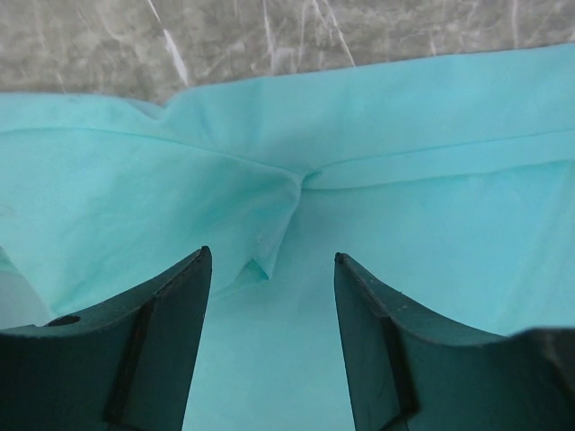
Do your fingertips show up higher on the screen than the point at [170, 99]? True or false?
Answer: false
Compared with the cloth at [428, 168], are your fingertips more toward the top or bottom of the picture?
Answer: bottom
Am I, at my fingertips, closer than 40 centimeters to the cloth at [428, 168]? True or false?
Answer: true
